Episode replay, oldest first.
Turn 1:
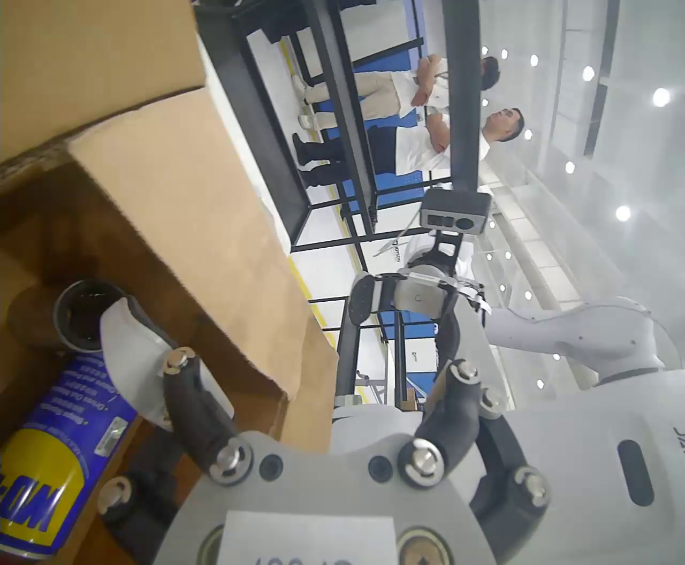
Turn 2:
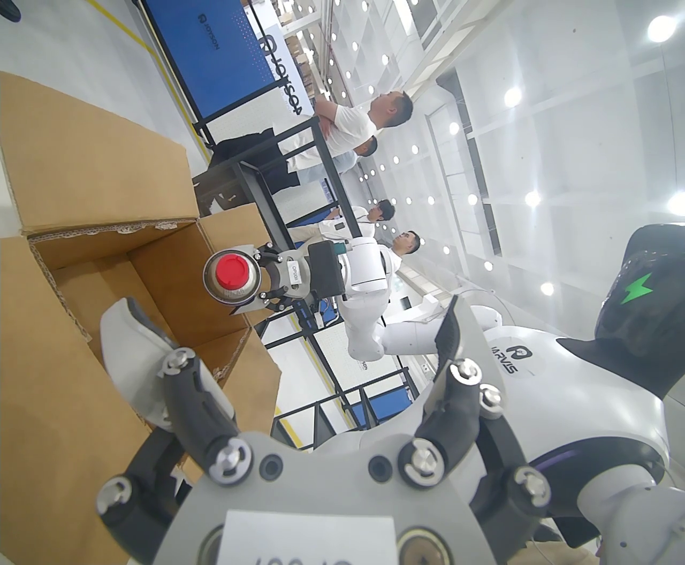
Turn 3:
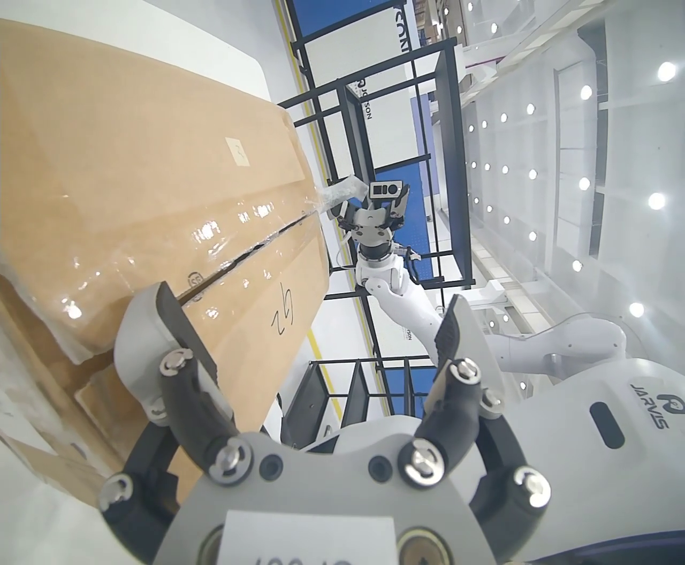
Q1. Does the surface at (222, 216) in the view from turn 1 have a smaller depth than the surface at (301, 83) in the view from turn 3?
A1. Yes.

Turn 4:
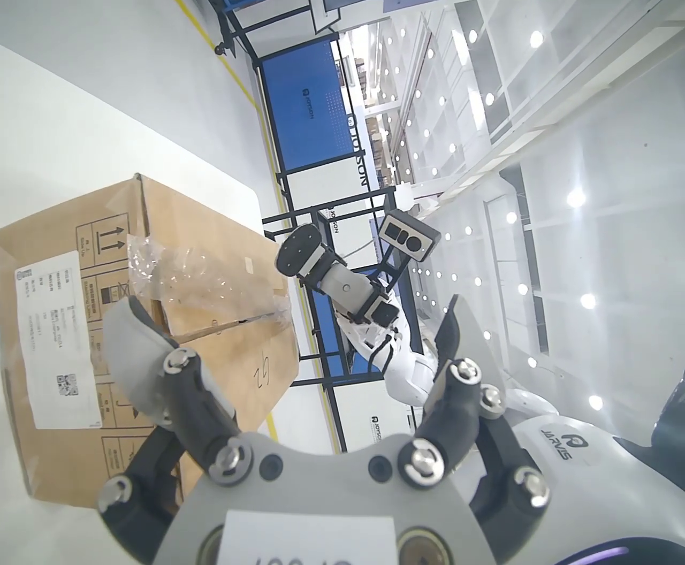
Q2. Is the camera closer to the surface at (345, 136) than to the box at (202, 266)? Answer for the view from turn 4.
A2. No.

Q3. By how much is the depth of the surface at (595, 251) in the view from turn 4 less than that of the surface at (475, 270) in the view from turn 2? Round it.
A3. 96 inches.

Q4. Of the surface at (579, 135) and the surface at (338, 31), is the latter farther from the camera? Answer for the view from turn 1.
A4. No.

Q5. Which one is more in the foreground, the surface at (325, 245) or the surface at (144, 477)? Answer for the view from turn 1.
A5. The surface at (144, 477).

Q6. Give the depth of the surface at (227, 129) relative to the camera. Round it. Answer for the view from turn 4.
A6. 81 inches.

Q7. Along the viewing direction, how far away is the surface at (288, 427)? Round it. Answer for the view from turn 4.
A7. 86 inches.

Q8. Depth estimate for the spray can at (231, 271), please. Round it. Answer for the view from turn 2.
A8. 11 inches.

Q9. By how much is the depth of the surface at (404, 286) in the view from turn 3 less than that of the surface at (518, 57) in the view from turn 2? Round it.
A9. 123 inches.

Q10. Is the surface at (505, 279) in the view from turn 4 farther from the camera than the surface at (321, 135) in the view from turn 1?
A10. Yes.

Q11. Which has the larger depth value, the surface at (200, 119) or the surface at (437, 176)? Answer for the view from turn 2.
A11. The surface at (437, 176).

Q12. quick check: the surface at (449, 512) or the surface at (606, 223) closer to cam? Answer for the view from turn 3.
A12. The surface at (449, 512).

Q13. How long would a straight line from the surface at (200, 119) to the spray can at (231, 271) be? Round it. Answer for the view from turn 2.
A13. 127 inches.

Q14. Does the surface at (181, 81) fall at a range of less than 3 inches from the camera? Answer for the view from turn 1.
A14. No.

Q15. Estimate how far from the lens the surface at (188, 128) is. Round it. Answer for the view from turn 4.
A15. 60 inches.

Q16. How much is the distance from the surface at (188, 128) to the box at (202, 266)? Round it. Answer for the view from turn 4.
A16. 71 inches.

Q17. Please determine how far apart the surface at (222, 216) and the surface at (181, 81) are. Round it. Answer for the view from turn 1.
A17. 3 inches.

